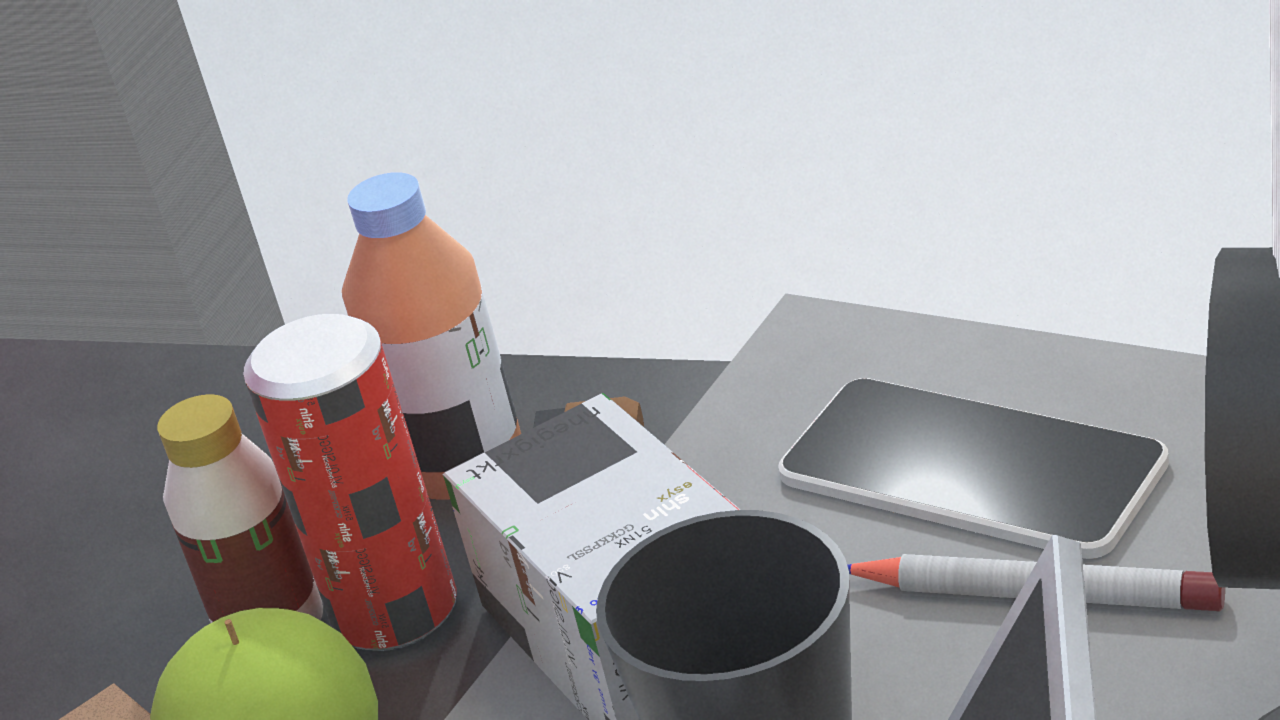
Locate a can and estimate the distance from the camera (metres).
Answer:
(352, 480), 0.880 metres

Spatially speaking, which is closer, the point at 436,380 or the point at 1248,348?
the point at 1248,348

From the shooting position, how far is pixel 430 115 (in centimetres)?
319.5

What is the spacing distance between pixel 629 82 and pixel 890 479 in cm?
226.2

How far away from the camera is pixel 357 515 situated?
88.9cm

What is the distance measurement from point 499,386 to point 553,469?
0.377 ft

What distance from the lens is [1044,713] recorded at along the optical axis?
566 millimetres

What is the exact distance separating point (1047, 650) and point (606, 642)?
205 mm

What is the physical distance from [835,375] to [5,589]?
37.6 cm

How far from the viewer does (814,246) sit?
2.74m

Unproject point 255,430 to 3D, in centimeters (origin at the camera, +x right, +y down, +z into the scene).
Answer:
(-17.9, 3.3, 108.0)

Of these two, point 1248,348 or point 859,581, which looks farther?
point 859,581

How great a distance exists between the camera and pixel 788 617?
805mm

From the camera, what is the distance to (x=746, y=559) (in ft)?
2.62

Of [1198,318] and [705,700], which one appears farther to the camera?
[1198,318]

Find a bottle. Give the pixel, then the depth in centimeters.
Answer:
(428, 327), 95.9 centimeters

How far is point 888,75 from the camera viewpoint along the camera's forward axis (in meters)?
3.04

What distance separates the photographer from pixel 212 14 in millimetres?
3613

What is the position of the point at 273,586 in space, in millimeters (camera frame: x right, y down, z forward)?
(-146, 91, 928)
